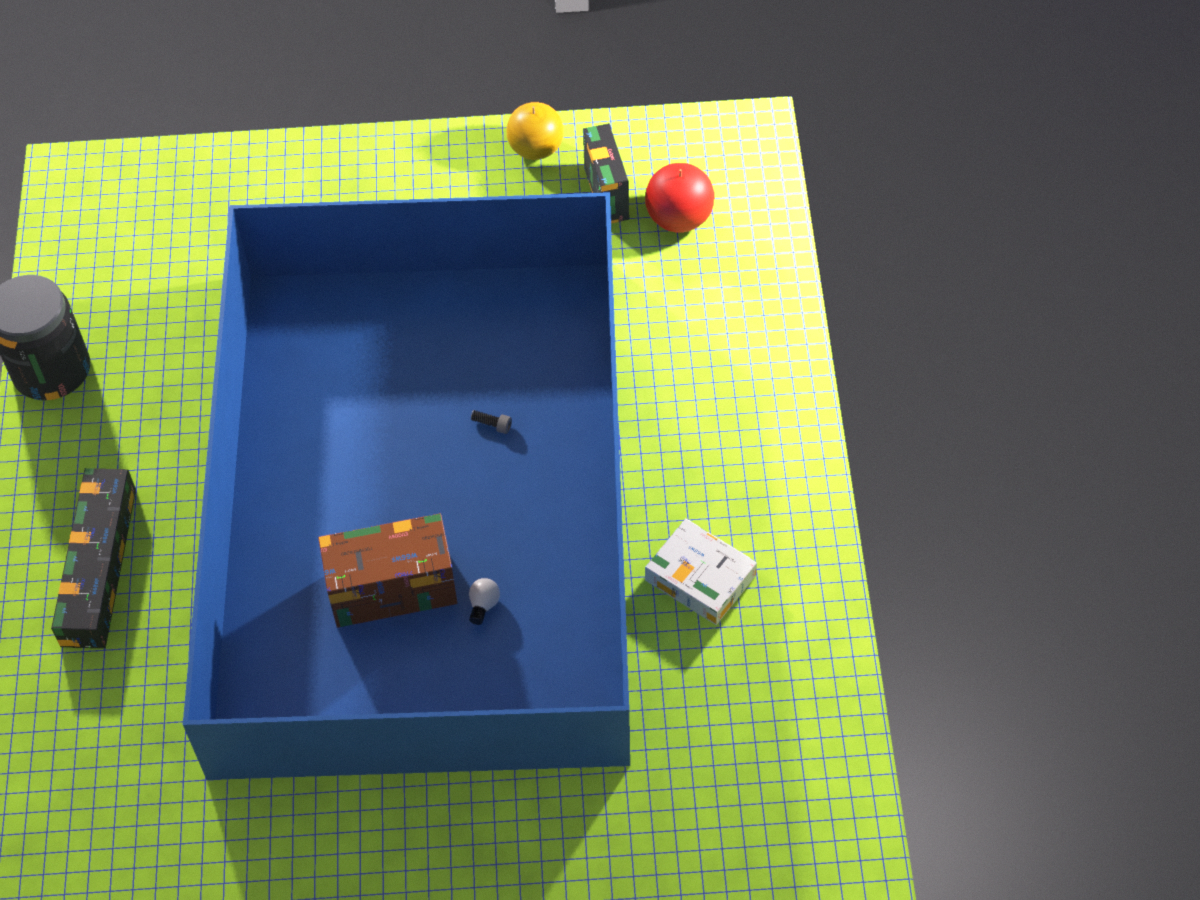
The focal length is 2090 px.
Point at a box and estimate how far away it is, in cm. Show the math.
Position in the image: (94, 559)
Opposite edges: (76, 647), (111, 469)
Span in the image = sqrt((111 - 76)^2 + (647 - 469)^2) = 181 px
Actual span: about 18.9 cm
Distance = focal length * actual span / span in the image = 2090 * 18.9 / 181 = 218.2 cm
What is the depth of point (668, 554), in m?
2.060
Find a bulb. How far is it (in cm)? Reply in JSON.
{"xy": [482, 599], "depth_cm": 203.6}
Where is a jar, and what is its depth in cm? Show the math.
Position in the image: (40, 338)
Opposite edges: (14, 277), (61, 396)
Span in the image = sqrt((61 - 14)^2 + (396 - 277)^2) = 128 px
Actual span: about 13.5 cm
Distance = focal length * actual span / span in the image = 2090 * 13.5 / 128 = 220.4 cm
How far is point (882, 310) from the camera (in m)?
3.387
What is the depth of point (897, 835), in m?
1.925
